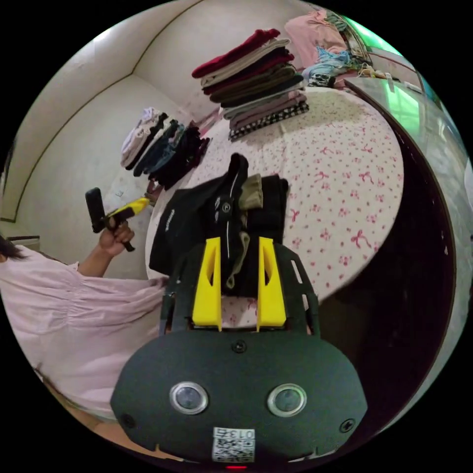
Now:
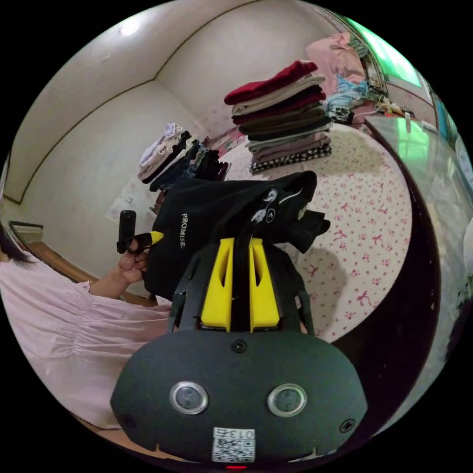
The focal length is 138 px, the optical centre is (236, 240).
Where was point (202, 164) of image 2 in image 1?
[182, 141]
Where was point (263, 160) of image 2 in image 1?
[240, 126]
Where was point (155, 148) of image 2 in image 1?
[133, 133]
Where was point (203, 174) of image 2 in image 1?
[183, 150]
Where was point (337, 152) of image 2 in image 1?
[314, 108]
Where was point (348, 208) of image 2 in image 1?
[327, 151]
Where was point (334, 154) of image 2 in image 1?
[311, 110]
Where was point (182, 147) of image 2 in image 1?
[160, 127]
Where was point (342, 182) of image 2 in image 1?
[320, 131]
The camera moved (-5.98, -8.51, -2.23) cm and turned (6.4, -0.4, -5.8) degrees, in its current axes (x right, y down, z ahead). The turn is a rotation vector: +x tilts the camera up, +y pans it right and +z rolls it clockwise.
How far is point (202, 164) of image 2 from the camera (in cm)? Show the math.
Same point in image 1: (182, 141)
Lens distortion: too large to triangulate
Depth ≈ 78.1 cm
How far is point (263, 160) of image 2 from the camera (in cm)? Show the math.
Same point in image 1: (240, 126)
Lens distortion: too large to triangulate
Depth ≈ 61.2 cm
